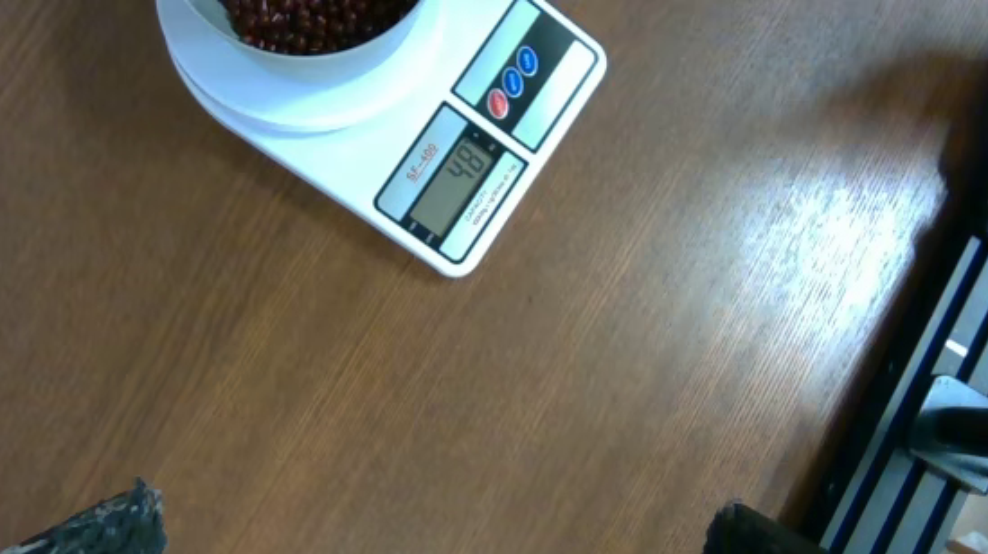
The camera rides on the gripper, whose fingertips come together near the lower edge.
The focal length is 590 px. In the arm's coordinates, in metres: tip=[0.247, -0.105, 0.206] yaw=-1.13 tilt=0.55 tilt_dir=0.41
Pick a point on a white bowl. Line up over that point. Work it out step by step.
White bowl: pixel (324, 69)
Where the gripper would land: (433, 425)
Offset right in the picture ≈ -0.049 m
Offset up in the picture ≈ 0.158 m
Picture right, in the arm's axes = (cos(yaw), sin(yaw)) = (cos(-1.13), sin(-1.13)) = (0.427, -0.904)
Picture up, in the arm's axes = (-sin(yaw), cos(yaw)) = (0.904, 0.427)
Move = offset right × picture right + offset up × picture up = -0.049 × (0.427, -0.904) + 0.158 × (0.904, 0.427) = (0.122, 0.112) m
New position = tip + move = (0.247, -0.105) + (0.122, 0.112) = (0.369, 0.007) m
Length of the move = √(0.122² + 0.112²) = 0.166 m
Lined up before moving (within 0.02 m)? 0.166 ≥ 0.02, so no
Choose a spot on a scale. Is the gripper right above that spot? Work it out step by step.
Scale: pixel (420, 135)
Where the gripper would land: (433, 425)
Offset right in the picture ≈ -0.008 m
Offset up in the picture ≈ 0.151 m
Picture right, in the arm's axes = (cos(yaw), sin(yaw)) = (cos(-1.13), sin(-1.13)) = (0.427, -0.904)
Picture up, in the arm's axes = (-sin(yaw), cos(yaw)) = (0.904, 0.427)
Move = offset right × picture right + offset up × picture up = -0.008 × (0.427, -0.904) + 0.151 × (0.904, 0.427) = (0.133, 0.072) m
New position = tip + move = (0.247, -0.105) + (0.133, 0.072) = (0.380, -0.033) m
Length of the move = √(0.133² + 0.072²) = 0.151 m
Lined up (within 0.02 m)? 0.151 ≥ 0.02, so no
